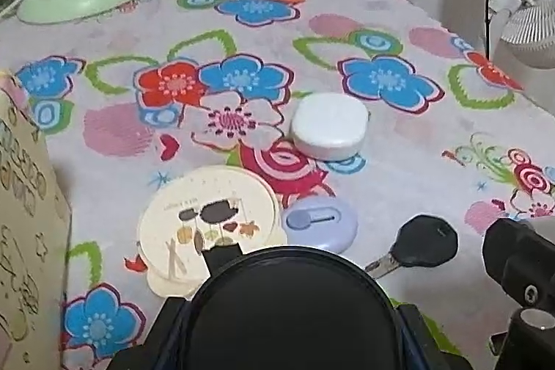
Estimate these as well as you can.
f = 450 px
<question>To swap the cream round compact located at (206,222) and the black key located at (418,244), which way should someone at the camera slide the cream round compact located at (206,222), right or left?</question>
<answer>right</answer>
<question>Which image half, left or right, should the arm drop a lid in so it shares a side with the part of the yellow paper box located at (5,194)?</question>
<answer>left</answer>
